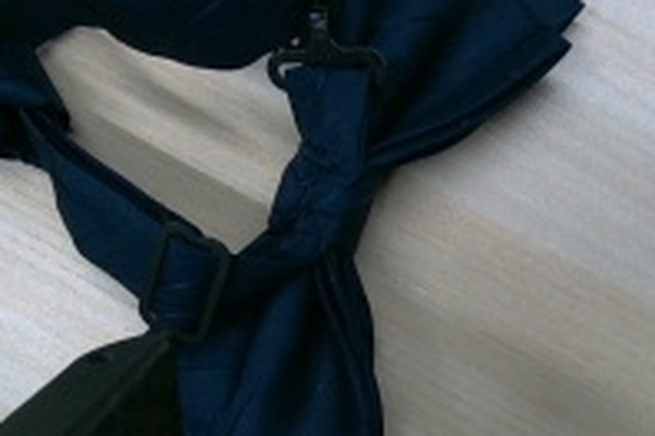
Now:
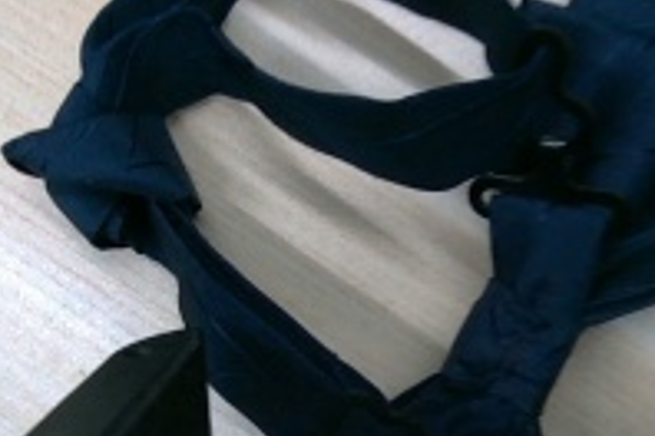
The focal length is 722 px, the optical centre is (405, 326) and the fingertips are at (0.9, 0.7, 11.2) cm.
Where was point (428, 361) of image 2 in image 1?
[262, 223]
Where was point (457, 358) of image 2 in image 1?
[275, 210]
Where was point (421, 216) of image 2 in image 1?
[255, 109]
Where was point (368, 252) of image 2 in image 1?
[213, 143]
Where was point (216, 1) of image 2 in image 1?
out of view
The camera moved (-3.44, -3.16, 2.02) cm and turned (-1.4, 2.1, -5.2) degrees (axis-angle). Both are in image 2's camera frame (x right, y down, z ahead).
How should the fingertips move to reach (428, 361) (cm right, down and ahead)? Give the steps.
Same point in image 1: (262, 223)
Lens distortion: small
Corrected for the turn = (262, 223) rotated by (1.4, -2.1, 5.2) degrees = (245, 190)
Parallax in x = 245 − 428 = -183 px
Pixels from centre = 245 − 405 = -160 px
Depth = (focal length × move right − pixels from centre × move ahead) / parallax = (722 × (-3.44) − (-160) × 2.02) / (-183) = (-2483.68 − (-323.2)) / (-183) = -2160.48 / (-183) = 11.8 cm
Right of the camera = (x − centre x) × depth / focal length = (428 − 405) × 11.8 / 722 = 0.4 cm
Down from the camera = (y − centre y) × depth / focal length = (361 − 326) × 11.8 / 722 = 0.6 cm
From the fingertips = (right, down, depth) − fingertips = (0.4, 0.6, 11.8) − (0.9, 0.7, 11.2) = (-0.5, -0.1, 0.6) cm
Between the fingers? maybe
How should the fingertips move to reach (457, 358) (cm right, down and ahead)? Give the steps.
Same point in image 1: (275, 210)
Lens distortion: small
Corrected for the turn = (275, 210) rotated by (1.4, -2.1, 5.2) degrees = (259, 178)
Parallax in x = 259 − 457 = -198 px
Pixels from centre = 259 − 405 = -146 px
Depth = (focal length × move right − pixels from centre × move ahead) / parallax = (722 × (-3.44) − (-146) × 2.02) / (-198) = (-2483.68 − (-294.92)) / (-198) = -2188.76 / (-198) = 11.1 cm
Right of the camera = (x − centre x) × depth / focal length = (457 − 405) × 11.1 / 722 = 0.8 cm
Down from the camera = (y − centre y) × depth / focal length = (358 − 326) × 11.1 / 722 = 0.5 cm
From the fingertips = (right, down, depth) − fingertips = (0.8, 0.5, 11.1) − (0.9, 0.7, 11.2) = (-0.1, -0.2, -0.1) cm
Between the fingers? yes
